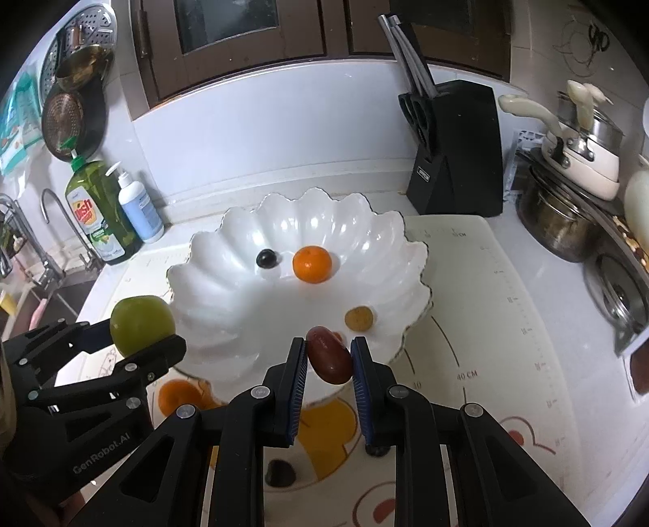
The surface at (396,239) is 55 mm above the work surface.
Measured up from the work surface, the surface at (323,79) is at 217 mm.
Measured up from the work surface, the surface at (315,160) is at 68 mm.
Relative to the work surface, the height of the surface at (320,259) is 41 mm.
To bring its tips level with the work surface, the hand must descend 114 mm.
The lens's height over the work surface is 235 mm.
